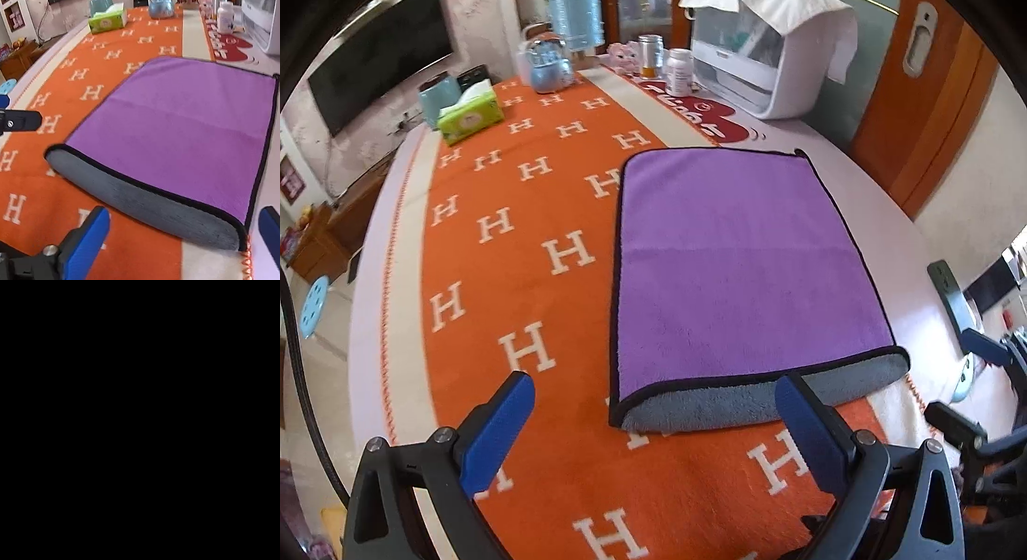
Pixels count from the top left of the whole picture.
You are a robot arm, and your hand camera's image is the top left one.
> Please determine how far apart the point at 78,266 and the point at 235,110 are. Use centimeters. No need to be exact. Answer in a sentence.
The direct distance between the point at 78,266 and the point at 235,110 works out to 30 centimeters.
> Which of these two is further from the camera: the point at 86,128, the point at 127,230? Answer in a sentence.
Of the pair the point at 86,128 and the point at 127,230, the one farther out is the point at 86,128.
> please estimate depth for the point at 113,91
Use centimeters. No need to be exact. Answer in a sentence.
Seen from the camera, the point at 113,91 lies at a depth of 39 centimeters.
> how far between the point at 264,139 and the point at 113,91
Use centimeters. No need to be exact. Answer in a sentence.
The Euclidean distance from the point at 264,139 to the point at 113,91 measures 28 centimeters.
> Can you tell how far the point at 78,266 is from the camera? Use centimeters. No need to be exact. Answer in a sentence.
The distance from the camera to the point at 78,266 is 8 centimeters.
> Please compare the point at 235,110 and the point at 264,139 and say which is nearer to the camera. Answer in a sentence.
In the depth comparison of the point at 235,110 and the point at 264,139, the closer one is the point at 264,139.
